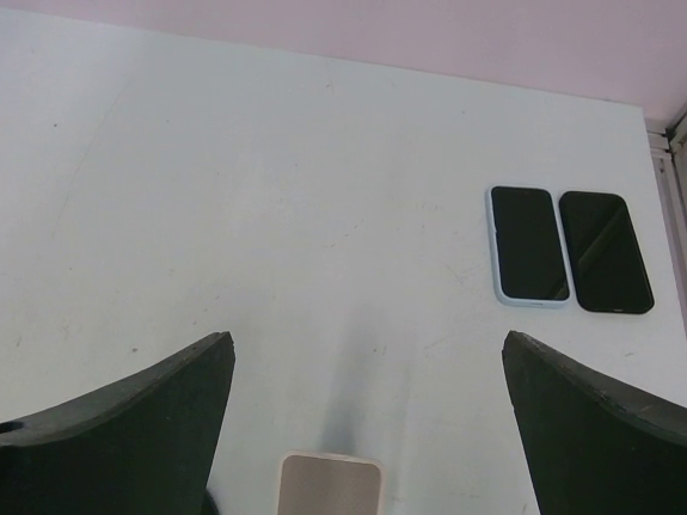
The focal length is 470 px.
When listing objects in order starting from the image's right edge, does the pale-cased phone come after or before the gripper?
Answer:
before
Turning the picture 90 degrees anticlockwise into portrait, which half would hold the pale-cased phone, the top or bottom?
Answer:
top
